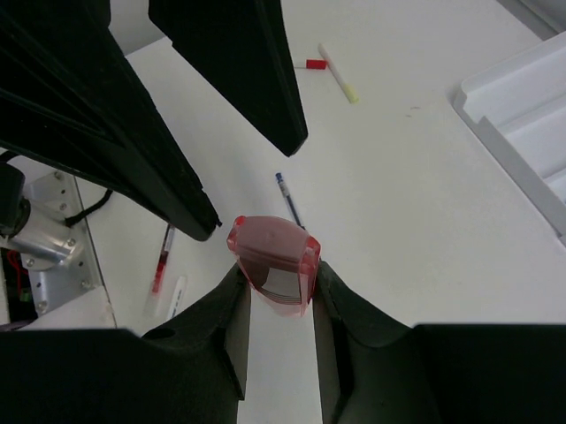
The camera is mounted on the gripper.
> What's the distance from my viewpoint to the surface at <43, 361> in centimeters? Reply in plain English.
About 3 centimetres.
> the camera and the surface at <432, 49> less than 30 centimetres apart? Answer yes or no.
No.
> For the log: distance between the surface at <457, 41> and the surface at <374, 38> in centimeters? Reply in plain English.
Around 12 centimetres.
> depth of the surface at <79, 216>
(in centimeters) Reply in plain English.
Maybe 48 centimetres.
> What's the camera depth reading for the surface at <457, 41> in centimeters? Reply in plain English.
Roughly 51 centimetres.
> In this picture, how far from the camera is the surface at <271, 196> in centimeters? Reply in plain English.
That's 46 centimetres.
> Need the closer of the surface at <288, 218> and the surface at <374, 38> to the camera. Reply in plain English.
The surface at <288, 218>, by the look of it.
